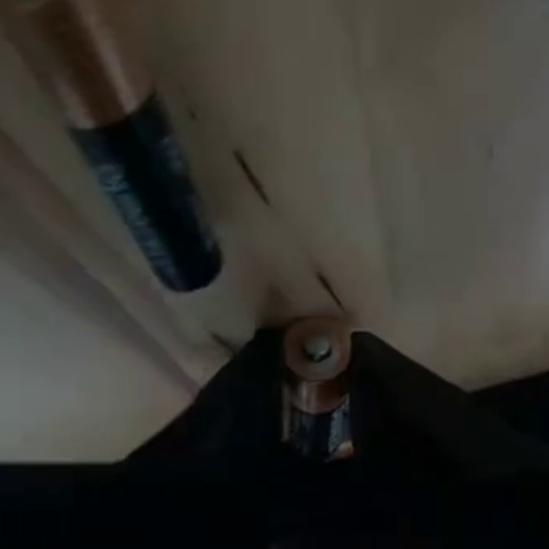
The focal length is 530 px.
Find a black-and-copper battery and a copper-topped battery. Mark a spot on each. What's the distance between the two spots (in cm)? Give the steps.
Black-and-copper battery: pixel (317, 345), depth ≈ 9.5 cm
Copper-topped battery: pixel (65, 4), depth ≈ 4.9 cm
Gap across the image ≈ 4.8 cm
Depth gap = 9.5 − 4.9 = 4.6 cm
Straight-line distance = √(gap across the image² + depth gap²) = √(4.8² + 4.6²) = 6.6 cm
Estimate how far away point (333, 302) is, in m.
0.10
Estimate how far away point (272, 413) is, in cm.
7.5
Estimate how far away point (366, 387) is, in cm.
8.4
